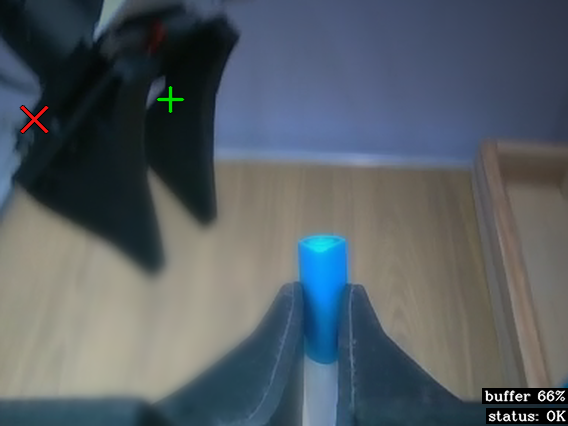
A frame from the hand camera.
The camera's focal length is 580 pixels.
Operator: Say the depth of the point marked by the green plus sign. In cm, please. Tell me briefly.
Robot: 35.0 centimetres or so.
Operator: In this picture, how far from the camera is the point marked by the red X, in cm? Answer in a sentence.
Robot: It's 29.6 centimetres away.
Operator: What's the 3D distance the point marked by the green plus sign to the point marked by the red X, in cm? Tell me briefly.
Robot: Somewhere around 7.9 centimetres.
